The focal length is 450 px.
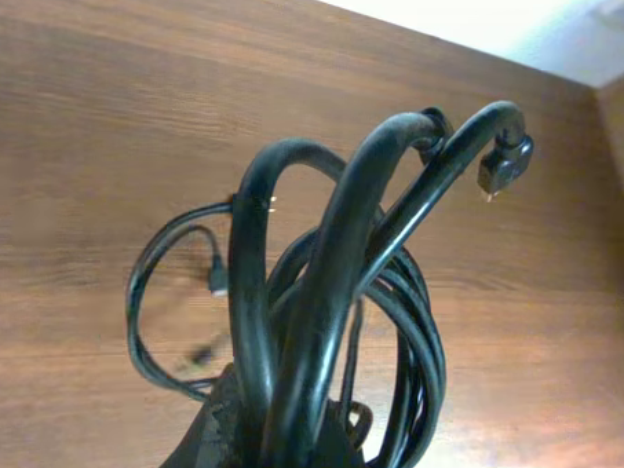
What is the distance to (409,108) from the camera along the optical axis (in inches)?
26.51

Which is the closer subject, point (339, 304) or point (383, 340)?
point (339, 304)

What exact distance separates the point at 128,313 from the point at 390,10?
58.1 centimetres

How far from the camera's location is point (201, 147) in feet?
1.614

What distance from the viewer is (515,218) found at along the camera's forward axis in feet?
2.345

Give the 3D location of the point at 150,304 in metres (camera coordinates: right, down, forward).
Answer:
(-0.155, 0.068, 0.420)

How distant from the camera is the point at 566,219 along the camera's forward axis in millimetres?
779

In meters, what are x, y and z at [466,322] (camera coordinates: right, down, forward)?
(0.202, 0.117, 0.606)

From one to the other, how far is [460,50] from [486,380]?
1.756ft

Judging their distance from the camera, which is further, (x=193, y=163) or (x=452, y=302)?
(x=452, y=302)

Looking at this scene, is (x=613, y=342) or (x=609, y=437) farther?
(x=613, y=342)

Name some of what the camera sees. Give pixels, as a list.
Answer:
- cables (310, 285)

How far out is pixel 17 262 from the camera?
0.374 metres

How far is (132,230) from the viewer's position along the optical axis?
43.0 centimetres

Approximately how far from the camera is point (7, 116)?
0.403m

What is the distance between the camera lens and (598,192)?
2.787 ft

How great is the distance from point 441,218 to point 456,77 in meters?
0.265

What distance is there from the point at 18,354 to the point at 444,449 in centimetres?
46.2
